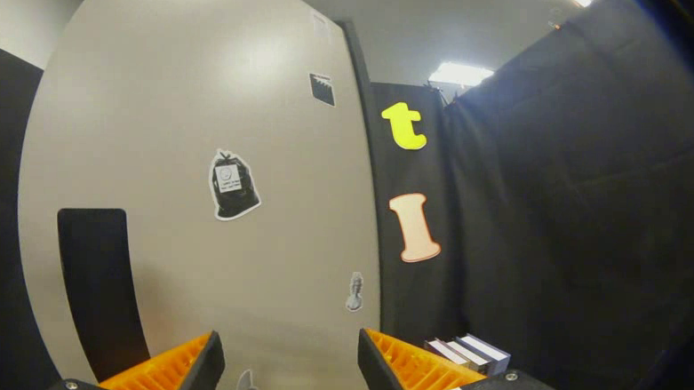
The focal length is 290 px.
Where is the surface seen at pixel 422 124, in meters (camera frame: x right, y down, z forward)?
(0.378, -0.390, 1.358)

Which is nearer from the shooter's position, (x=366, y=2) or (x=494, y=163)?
(x=494, y=163)

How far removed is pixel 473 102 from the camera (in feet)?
3.92

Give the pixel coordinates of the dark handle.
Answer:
(101, 290)

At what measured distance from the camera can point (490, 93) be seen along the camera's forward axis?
1.08 meters

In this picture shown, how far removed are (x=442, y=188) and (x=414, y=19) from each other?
1.74 meters

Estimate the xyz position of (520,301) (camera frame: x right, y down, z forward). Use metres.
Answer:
(0.630, 0.401, 0.824)

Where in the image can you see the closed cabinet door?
(196, 236)

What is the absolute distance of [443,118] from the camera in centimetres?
138.6

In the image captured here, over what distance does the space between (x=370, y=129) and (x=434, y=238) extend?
87.2 cm

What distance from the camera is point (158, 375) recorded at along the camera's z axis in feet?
0.24

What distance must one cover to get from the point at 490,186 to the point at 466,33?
76.80 inches

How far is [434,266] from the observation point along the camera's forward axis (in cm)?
108.9

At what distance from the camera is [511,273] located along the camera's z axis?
902 millimetres

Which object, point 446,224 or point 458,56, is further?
point 458,56

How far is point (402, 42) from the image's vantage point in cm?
223.9

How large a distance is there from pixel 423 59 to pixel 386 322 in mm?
2863

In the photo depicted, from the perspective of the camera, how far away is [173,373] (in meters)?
0.08
